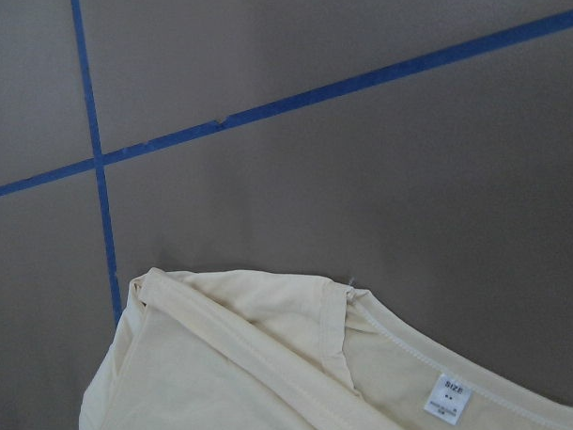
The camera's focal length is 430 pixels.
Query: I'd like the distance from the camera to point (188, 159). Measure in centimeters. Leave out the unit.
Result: 34.9
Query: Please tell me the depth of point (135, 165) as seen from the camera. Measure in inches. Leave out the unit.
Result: 14.6
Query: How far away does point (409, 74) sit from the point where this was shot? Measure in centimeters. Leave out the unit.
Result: 28.6
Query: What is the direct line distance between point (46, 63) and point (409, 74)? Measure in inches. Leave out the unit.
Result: 13.5
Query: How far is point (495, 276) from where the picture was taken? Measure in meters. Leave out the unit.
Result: 0.267
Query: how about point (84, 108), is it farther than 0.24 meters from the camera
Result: Yes.
